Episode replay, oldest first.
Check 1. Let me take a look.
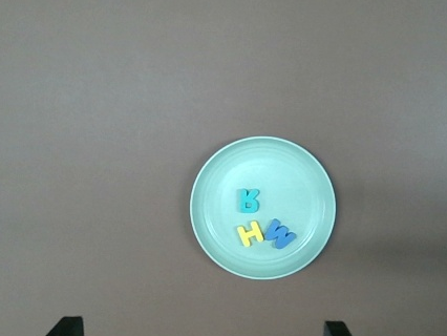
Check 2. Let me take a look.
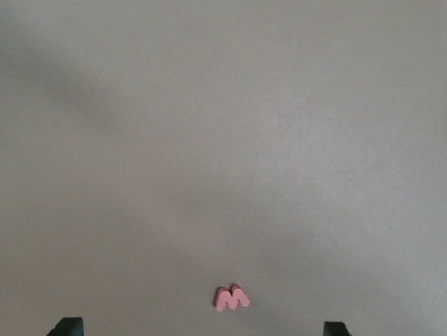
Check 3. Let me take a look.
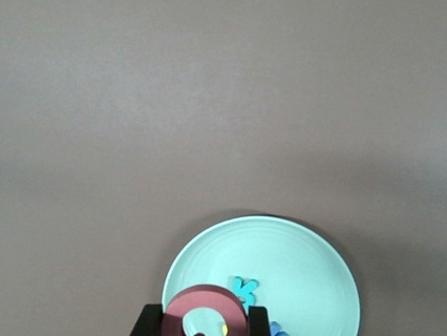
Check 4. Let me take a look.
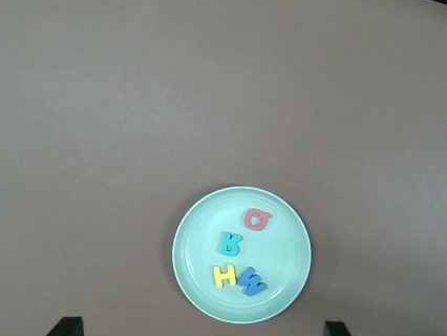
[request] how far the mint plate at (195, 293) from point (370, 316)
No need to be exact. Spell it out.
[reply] ten inches
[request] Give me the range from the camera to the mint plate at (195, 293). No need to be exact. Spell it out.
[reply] twenty-three inches
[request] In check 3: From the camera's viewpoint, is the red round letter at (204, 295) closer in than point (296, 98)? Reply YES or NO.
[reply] YES
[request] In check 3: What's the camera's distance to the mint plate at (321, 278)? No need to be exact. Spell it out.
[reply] sixteen inches
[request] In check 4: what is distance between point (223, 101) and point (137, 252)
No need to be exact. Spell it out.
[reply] ten inches
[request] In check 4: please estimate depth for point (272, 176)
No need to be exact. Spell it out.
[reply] twenty-four inches
